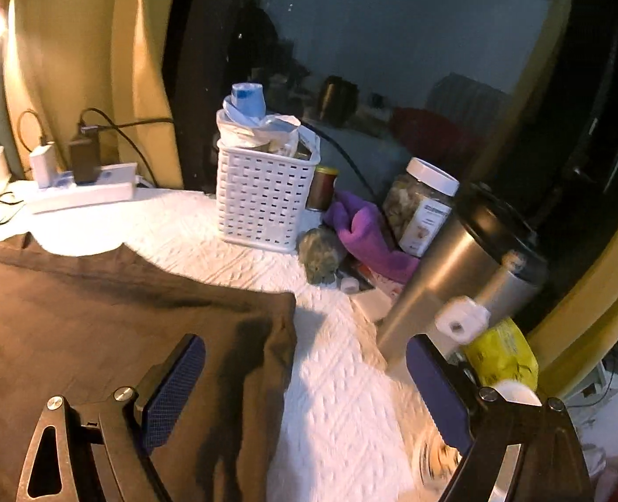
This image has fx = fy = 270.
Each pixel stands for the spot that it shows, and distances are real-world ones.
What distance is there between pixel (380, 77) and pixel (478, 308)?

~39.1 centimeters.

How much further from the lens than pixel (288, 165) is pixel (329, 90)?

~12.8 centimeters.

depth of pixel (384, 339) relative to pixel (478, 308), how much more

~9.1 centimeters.

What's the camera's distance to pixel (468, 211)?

~14.5 centimeters.

